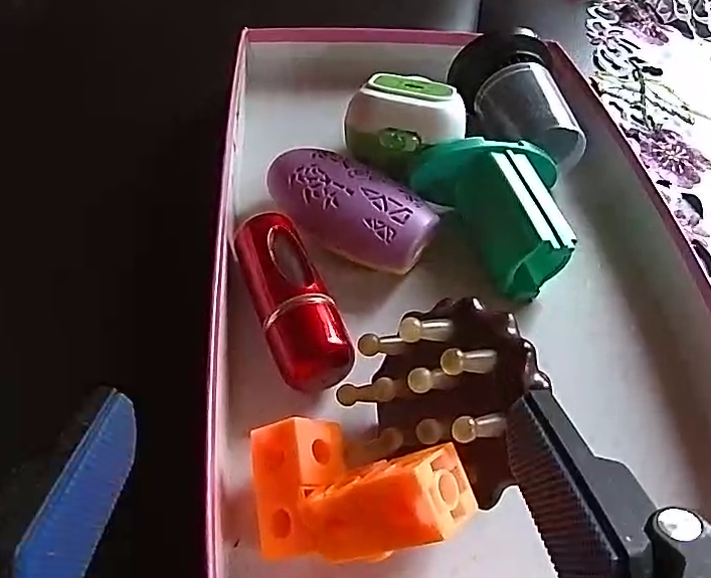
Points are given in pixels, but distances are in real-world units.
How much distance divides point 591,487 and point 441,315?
0.323 feet

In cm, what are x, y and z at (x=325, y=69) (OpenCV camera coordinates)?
(-1.6, -12.3, 33.2)

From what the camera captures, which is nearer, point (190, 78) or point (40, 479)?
point (40, 479)

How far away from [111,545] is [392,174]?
179 mm

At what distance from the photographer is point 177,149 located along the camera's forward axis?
304 mm

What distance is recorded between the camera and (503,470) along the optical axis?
16.1 centimetres

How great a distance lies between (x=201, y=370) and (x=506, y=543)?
0.126 m

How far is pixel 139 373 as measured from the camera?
8.75 inches

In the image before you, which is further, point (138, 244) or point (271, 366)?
point (138, 244)

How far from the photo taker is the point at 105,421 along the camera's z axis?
10.2 centimetres

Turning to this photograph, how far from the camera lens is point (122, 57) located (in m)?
0.357

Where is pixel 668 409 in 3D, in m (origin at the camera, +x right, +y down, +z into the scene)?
(0.123, 0.050, 0.219)

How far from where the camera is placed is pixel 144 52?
363 millimetres

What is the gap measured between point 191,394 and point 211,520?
0.074 metres

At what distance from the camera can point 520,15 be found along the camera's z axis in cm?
43.8

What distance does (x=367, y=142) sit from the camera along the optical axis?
252 mm

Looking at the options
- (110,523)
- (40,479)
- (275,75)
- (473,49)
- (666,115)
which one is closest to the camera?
(40,479)

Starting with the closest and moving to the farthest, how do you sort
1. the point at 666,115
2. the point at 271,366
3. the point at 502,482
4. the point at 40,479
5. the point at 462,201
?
the point at 40,479, the point at 502,482, the point at 271,366, the point at 462,201, the point at 666,115

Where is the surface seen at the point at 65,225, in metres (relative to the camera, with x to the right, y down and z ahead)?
(-0.134, -0.028, 0.264)

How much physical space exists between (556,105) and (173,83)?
21.8cm

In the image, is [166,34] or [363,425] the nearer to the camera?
[363,425]

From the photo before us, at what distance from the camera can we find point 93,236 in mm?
262

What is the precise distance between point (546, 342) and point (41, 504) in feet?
0.656
